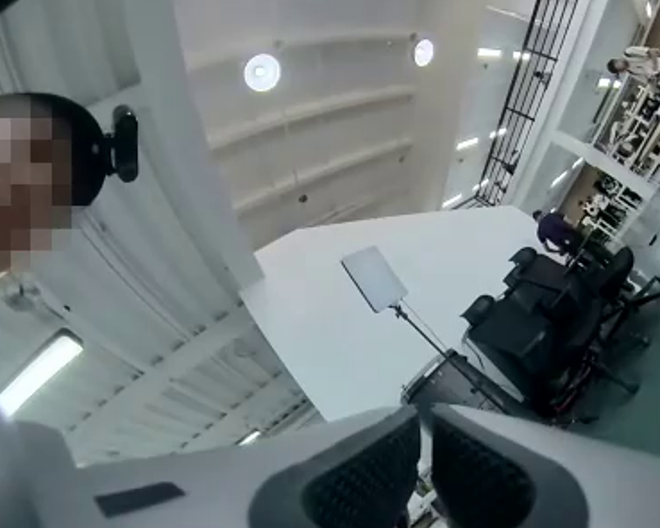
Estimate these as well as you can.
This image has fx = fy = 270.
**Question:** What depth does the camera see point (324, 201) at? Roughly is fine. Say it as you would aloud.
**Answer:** twenty-four feet

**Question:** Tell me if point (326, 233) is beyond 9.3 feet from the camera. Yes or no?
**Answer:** yes

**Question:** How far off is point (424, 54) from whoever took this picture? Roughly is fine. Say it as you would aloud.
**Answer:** fourteen feet

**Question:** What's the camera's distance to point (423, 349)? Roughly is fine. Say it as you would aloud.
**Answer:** seven feet

